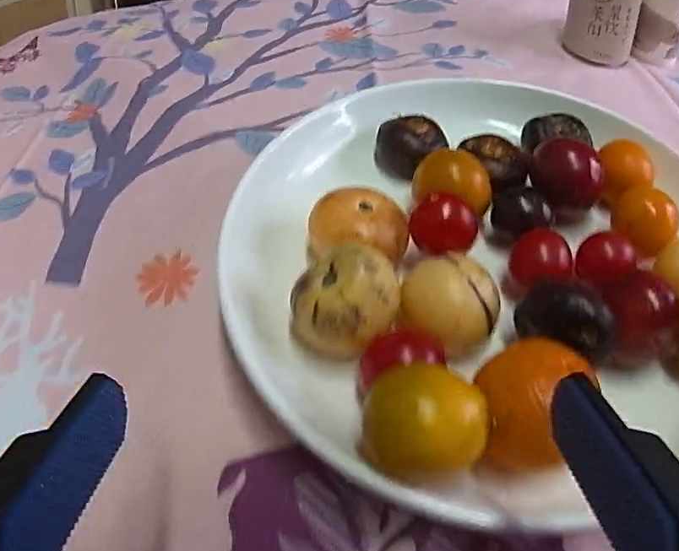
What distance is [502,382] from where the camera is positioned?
0.154 meters

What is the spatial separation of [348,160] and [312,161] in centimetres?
2.1

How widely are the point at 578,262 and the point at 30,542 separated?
0.707 ft

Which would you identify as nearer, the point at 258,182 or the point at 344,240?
the point at 344,240

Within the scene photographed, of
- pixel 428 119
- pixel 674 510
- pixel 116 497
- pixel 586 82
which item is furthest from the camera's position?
pixel 586 82

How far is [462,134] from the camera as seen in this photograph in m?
0.290

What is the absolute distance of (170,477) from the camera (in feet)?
0.598

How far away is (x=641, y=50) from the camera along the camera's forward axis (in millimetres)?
395

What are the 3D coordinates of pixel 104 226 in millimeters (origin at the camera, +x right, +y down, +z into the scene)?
(-133, -26, 272)

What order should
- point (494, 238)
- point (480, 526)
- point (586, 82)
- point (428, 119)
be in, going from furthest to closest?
point (586, 82)
point (428, 119)
point (494, 238)
point (480, 526)

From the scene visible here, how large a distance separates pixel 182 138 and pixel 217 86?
0.235 feet

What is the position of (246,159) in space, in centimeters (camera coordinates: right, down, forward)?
(-5.6, -7.0, 30.3)

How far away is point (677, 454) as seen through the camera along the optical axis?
15.6cm

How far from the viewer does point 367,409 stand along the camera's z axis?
5.90 inches

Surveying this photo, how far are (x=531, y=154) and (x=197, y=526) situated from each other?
0.237 meters

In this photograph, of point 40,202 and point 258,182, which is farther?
point 40,202

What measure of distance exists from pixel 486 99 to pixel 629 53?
0.795 ft

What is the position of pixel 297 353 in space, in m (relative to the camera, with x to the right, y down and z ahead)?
(-0.016, 0.030, 0.195)

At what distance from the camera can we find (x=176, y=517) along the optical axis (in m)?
0.172

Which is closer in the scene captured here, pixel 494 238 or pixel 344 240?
pixel 344 240

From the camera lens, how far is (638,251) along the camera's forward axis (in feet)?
0.696

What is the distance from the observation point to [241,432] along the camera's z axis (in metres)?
0.195

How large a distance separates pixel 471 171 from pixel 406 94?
0.276 feet
